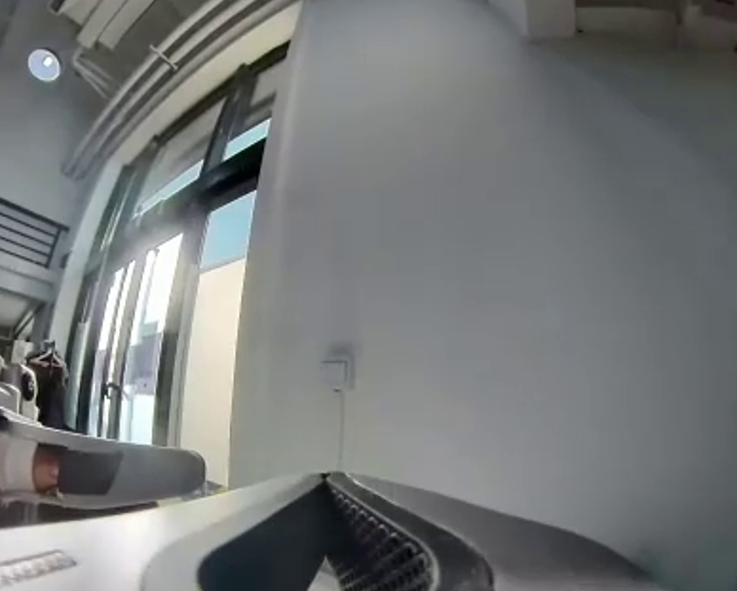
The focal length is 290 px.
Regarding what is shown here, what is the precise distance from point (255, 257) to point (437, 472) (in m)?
0.865

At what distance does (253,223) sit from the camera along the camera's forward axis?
102.6 centimetres

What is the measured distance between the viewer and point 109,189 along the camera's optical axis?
3093mm

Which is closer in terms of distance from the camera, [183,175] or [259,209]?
[259,209]

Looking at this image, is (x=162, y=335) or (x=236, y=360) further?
(x=162, y=335)

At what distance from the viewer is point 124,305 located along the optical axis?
190.0cm

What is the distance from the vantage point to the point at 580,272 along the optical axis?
0.585 meters

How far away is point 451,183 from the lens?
2.567 feet

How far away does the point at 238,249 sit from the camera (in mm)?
1543

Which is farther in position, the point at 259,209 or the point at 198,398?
the point at 198,398

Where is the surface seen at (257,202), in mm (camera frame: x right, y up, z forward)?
(-426, 375, 1064)

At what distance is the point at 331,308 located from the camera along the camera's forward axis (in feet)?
2.604

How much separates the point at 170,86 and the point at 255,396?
3.872m

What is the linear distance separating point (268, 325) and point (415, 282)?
18.30 inches

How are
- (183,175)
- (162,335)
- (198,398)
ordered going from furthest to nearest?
(183,175) > (162,335) > (198,398)

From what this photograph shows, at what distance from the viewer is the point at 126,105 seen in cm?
263.4

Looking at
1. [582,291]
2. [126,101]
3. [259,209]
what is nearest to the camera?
[582,291]

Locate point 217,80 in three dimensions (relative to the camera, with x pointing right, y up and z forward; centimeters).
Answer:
(-156.1, 243.9, 257.8)

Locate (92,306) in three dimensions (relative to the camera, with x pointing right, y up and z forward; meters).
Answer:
(-2.869, -0.025, 2.211)

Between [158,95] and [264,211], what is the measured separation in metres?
3.450

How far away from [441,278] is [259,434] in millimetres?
671

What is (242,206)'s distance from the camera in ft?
5.522

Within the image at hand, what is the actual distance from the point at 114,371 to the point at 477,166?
262.7 cm
